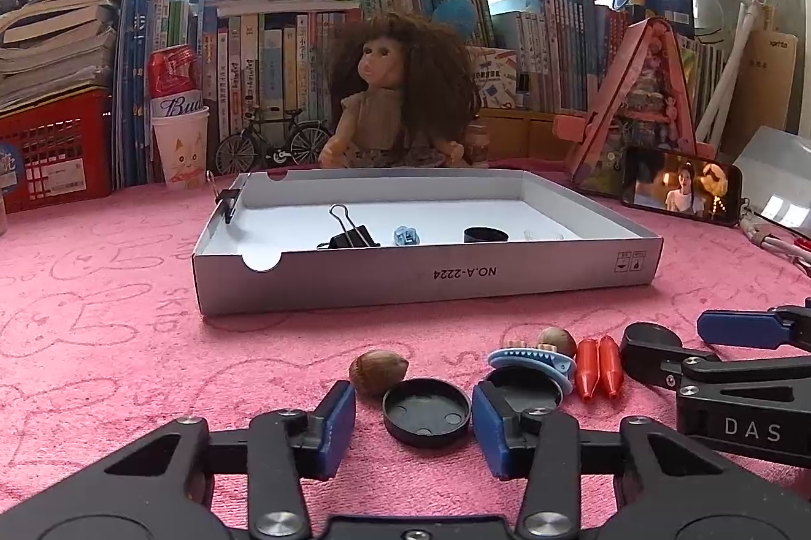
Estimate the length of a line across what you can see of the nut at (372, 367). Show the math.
True span ~ 1.8 cm
Opposite edges: (360, 354), (390, 387)
Apparent span = sqrt((390 - 360)**2 + (387 - 354)**2) = 45 px
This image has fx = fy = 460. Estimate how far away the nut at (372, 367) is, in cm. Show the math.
Distance = focal length * true span / apparent span = 460 * 1.8 / 45 = 18.4 cm
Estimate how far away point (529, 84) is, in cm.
67.8
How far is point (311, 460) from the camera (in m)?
0.096
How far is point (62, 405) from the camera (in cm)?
15.1
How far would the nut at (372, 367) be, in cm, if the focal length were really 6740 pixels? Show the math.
Distance = focal length * true span / apparent span = 6740 * 1.8 / 45 = 269.6 cm
